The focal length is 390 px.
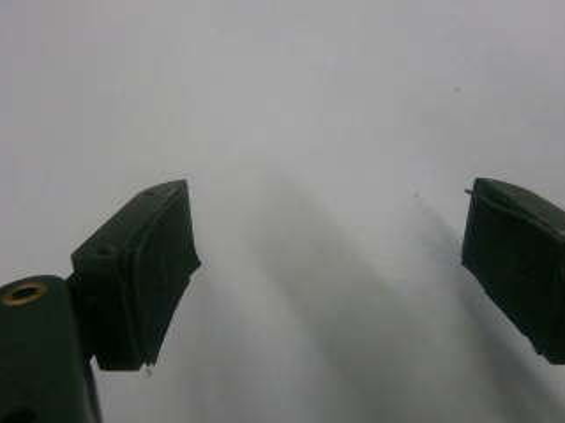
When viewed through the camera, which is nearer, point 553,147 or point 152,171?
point 553,147

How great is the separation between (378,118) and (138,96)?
10.4 cm

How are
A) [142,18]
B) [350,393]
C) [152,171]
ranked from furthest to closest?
[142,18] → [152,171] → [350,393]

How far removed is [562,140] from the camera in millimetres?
115

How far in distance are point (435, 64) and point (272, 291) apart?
0.329 feet

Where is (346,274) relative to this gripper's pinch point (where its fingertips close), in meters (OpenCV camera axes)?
(0.006, 0.013, 0.006)

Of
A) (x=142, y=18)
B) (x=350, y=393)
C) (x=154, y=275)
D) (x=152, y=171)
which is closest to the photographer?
(x=154, y=275)

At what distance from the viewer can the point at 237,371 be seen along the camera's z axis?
4.53 inches

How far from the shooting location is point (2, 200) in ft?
0.544

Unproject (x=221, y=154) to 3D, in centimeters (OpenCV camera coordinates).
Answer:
(-2.3, -2.2, 14.7)

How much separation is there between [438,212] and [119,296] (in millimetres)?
92

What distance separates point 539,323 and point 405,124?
8.0 centimetres

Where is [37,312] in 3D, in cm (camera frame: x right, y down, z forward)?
(-4.0, 1.7, 6.4)

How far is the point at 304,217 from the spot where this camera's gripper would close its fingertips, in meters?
0.019

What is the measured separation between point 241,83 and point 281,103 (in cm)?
2.2

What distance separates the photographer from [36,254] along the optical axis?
0.150m

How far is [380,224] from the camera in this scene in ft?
0.395

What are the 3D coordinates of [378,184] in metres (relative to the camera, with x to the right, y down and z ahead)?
(0.032, -0.009, 0.126)

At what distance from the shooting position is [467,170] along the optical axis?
0.120 meters

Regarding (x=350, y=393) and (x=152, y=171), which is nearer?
(x=350, y=393)

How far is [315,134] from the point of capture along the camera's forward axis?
140 mm

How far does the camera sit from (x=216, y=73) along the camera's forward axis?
16.3 centimetres

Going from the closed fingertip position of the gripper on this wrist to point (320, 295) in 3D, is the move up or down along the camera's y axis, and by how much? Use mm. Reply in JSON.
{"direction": "down", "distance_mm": 19}

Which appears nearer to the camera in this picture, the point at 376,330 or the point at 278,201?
the point at 376,330

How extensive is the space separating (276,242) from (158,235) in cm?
5.3

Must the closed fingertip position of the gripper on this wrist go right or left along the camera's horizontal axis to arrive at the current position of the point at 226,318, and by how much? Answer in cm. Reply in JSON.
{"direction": "left", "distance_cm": 3.2}

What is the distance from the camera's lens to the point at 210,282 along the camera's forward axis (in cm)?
12.8
